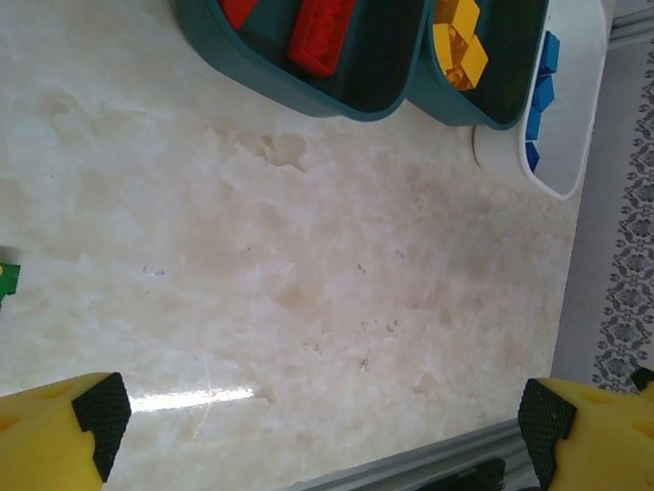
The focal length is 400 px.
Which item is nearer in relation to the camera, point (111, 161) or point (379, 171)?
point (111, 161)

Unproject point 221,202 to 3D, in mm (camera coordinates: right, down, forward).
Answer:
(-69, -33, 279)

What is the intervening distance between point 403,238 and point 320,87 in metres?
0.17

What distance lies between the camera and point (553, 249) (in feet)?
2.06

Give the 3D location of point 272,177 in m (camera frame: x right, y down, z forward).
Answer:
(-0.036, -0.054, 0.302)

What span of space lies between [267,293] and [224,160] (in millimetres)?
104

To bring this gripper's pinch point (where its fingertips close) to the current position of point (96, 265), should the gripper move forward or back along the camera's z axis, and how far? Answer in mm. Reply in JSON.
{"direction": "forward", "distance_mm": 141}

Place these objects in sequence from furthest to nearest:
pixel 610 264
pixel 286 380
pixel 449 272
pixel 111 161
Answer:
pixel 610 264 > pixel 449 272 > pixel 286 380 > pixel 111 161

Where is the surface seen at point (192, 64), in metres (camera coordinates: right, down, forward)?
(-0.082, -0.118, 0.257)

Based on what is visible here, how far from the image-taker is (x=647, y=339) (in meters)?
0.65

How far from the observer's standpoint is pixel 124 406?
0.09m

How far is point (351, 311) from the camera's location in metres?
0.37

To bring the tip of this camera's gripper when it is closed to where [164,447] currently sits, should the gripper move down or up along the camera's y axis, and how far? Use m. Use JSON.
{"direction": "down", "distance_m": 0.102}

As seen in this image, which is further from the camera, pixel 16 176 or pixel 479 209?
pixel 479 209

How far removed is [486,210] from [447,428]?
0.27 m

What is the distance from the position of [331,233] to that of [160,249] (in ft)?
0.47

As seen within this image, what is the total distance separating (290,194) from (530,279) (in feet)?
1.44

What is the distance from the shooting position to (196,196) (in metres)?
0.27

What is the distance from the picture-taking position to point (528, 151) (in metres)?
0.48

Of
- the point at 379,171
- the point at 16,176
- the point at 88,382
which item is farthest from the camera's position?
the point at 379,171

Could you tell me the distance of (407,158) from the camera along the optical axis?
392 mm

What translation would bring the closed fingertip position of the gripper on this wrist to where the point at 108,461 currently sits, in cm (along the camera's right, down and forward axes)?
(-4.8, 1.3, -0.6)

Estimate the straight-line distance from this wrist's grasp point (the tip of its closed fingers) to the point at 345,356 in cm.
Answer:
28.5

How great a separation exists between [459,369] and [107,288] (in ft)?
1.35

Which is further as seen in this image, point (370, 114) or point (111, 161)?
point (370, 114)

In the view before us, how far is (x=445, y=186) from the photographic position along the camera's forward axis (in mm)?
434

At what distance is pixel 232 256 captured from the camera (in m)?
0.29
